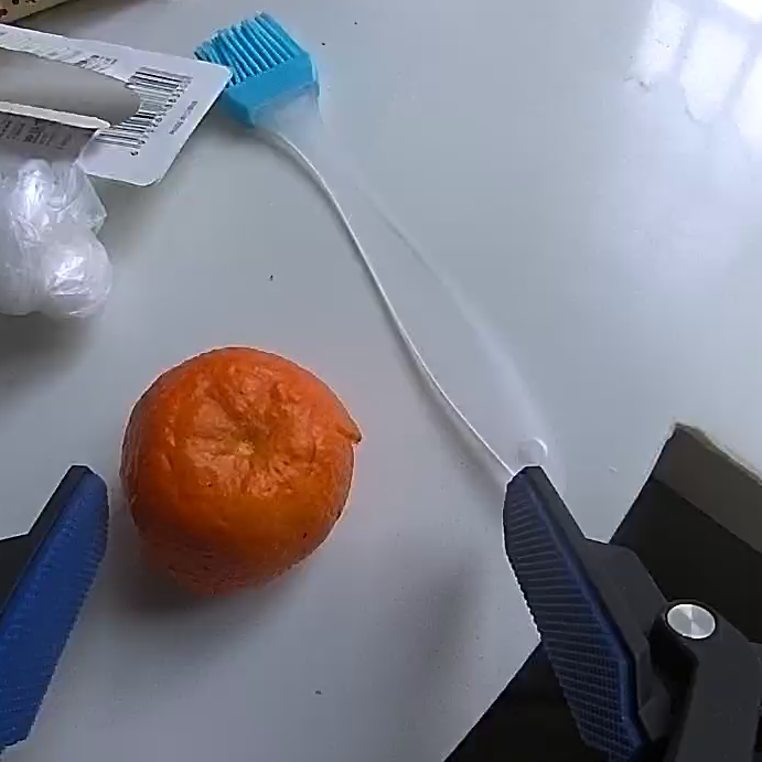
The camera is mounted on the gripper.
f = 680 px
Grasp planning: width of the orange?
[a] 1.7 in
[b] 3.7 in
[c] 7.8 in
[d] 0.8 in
a
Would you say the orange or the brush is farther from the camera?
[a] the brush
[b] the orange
a
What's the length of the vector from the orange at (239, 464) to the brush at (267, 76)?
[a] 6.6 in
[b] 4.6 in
b
